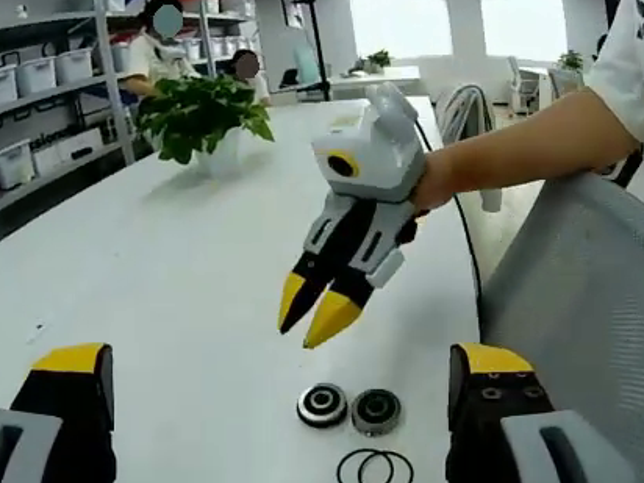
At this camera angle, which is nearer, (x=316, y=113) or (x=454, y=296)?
(x=454, y=296)

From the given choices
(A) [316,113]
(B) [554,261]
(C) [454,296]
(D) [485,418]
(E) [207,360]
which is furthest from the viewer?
(A) [316,113]

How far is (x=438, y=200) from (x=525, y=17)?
246.13 inches

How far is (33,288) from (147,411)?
0.433 m

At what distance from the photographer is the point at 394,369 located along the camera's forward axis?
0.307m

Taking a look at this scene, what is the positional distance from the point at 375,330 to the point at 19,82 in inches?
95.75

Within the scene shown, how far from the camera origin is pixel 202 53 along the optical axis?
10.088 feet

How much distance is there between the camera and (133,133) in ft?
7.735

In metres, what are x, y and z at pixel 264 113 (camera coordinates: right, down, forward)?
(-0.160, -0.362, 0.877)

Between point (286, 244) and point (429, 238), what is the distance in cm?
22.6

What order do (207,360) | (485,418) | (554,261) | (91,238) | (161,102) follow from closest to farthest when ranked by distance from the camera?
(485,418)
(554,261)
(207,360)
(91,238)
(161,102)

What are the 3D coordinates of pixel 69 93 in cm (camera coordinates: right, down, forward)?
(-214.5, -120.0, 199.2)

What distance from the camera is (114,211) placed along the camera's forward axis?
2.474 ft

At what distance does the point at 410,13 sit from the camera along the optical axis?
4.435 meters

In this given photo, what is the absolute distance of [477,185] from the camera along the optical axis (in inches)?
12.04

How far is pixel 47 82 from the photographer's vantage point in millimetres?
1422

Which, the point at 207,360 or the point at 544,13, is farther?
the point at 544,13

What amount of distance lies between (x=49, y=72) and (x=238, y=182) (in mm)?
1920

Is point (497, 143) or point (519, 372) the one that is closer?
point (519, 372)

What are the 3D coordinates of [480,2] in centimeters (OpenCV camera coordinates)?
(285.2, -389.5, 405.1)

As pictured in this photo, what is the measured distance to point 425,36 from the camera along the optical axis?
4.576m

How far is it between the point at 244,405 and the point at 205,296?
194 mm

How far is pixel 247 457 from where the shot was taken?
0.236 meters
